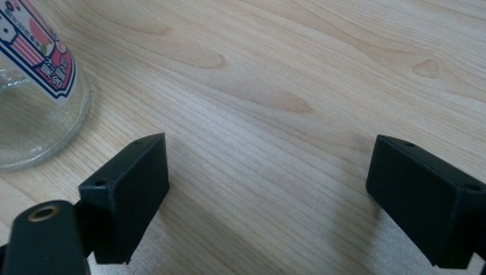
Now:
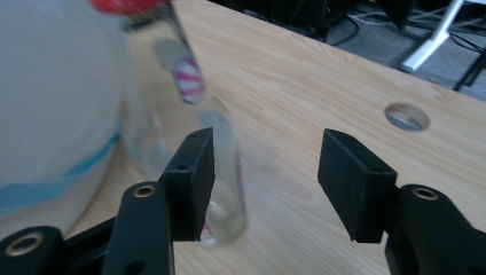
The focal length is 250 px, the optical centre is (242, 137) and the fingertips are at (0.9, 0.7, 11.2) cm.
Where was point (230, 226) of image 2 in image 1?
[59, 128]
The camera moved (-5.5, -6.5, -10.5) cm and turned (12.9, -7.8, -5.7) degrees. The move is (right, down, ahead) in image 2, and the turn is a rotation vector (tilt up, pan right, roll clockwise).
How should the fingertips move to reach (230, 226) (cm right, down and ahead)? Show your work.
In image 1: (59, 128)
Lens distortion: small
Corrected for the turn = (59, 128) rotated by (-12.9, 7.8, 5.7) degrees = (104, 168)
Shift in x = 104 − 230 = -126 px
Pixels from centre = 104 − 242 = -138 px
Depth = (focal length × move right − pixels from centre × move ahead) / shift = (250 × (-5.5) − (-138) × (-10.5)) / (-126) = (-1375 − 1449) / (-126) = -2824 / (-126) = 22.4 cm
Right of the camera = (x − centre x) × depth / focal length = (230 − 242) × 22.4 / 250 = -1.1 cm
Down from the camera = (y − centre y) × depth / focal length = (226 − 137) × 22.4 / 250 = 8.0 cm
Offset = (right, down, depth) − fingertips = (-1.1, 8.0, 22.4) − (0.9, 0.7, 11.2) = (-2.0, 7.3, 11.2) cm
Between the fingers? no
